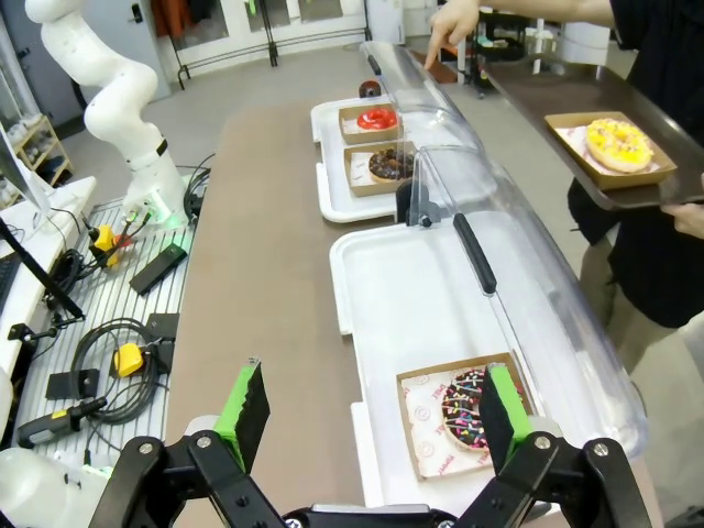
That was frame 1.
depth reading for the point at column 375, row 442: 420 mm
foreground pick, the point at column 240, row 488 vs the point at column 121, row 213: the point at column 240, row 488
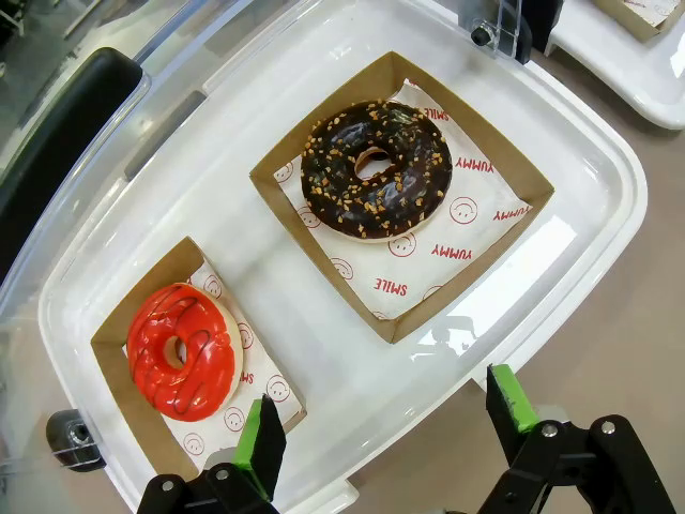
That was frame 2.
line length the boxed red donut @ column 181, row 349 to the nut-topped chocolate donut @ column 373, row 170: 176 mm
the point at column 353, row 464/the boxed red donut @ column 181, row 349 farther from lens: the boxed red donut @ column 181, row 349
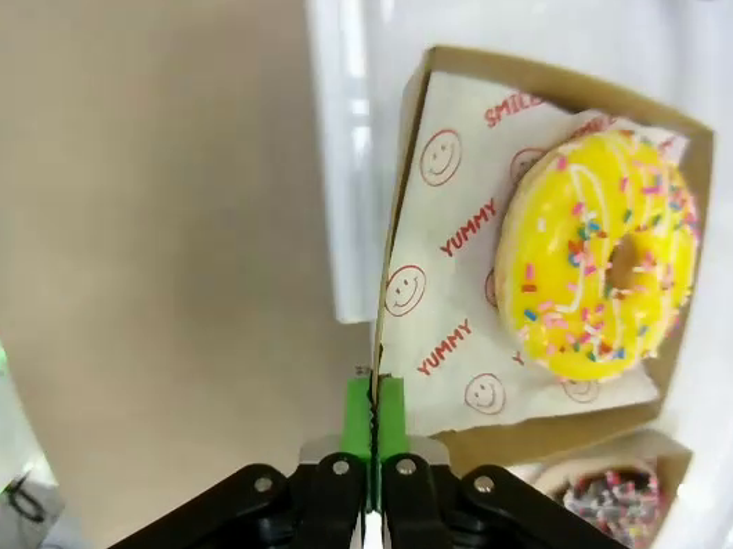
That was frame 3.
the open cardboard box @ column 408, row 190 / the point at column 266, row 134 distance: 105 mm
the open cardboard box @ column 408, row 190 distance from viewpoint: 145 mm
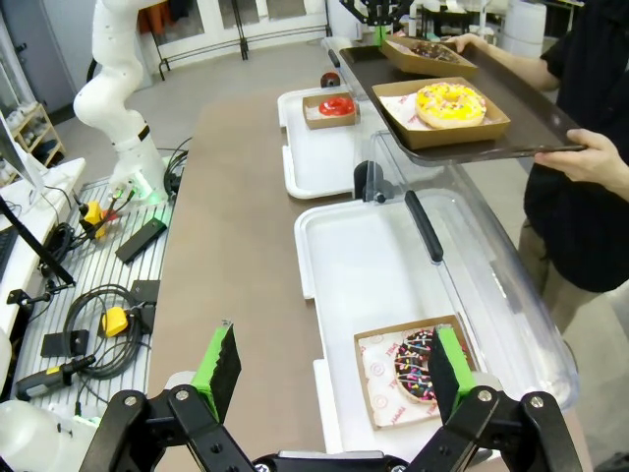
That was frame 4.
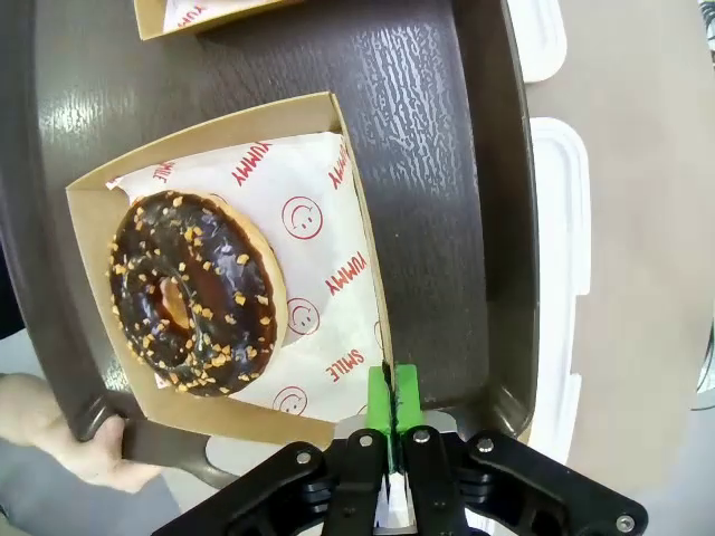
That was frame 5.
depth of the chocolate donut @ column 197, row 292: 146 mm
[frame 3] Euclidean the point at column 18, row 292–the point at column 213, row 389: 146 mm
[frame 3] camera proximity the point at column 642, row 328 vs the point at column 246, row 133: the point at column 642, row 328
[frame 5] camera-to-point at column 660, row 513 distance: 513 mm
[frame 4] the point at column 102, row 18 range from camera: 561 mm
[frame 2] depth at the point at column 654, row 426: 191 mm
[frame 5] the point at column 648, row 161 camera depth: 356 mm
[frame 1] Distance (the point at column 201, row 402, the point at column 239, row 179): 494 mm
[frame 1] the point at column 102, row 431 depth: 604 mm
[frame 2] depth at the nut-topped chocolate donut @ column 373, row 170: 238 mm
